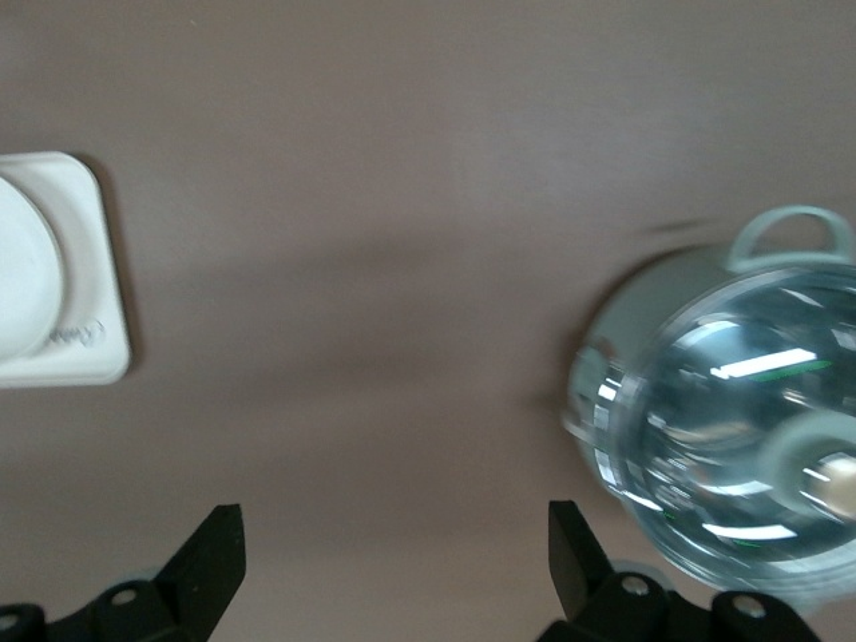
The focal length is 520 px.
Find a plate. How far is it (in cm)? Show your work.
Position in the image: (31, 261)
Opposite edges: (32, 203), (32, 351)
Apparent size = 351 - 203 = 148 px
Actual size ≈ 14.4 cm
Depth = focal length · actual size / apparent size = 520 · 14.4 / 148 = 50.6 cm
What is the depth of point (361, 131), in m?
0.447
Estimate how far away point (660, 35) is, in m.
0.408
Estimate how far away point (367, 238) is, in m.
0.467
